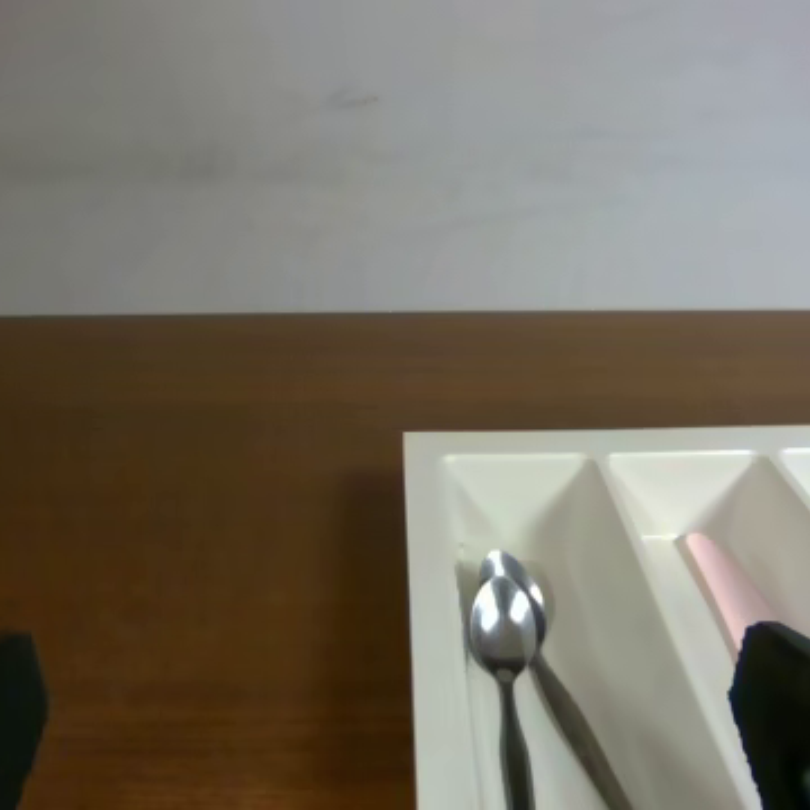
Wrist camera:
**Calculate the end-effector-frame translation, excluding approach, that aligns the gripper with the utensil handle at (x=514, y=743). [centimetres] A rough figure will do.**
right 4 cm, down 16 cm

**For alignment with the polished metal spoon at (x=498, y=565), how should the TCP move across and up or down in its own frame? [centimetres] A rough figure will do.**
right 4 cm, down 13 cm

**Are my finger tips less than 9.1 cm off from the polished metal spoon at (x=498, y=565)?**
no

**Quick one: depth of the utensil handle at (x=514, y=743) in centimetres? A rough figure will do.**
27 cm

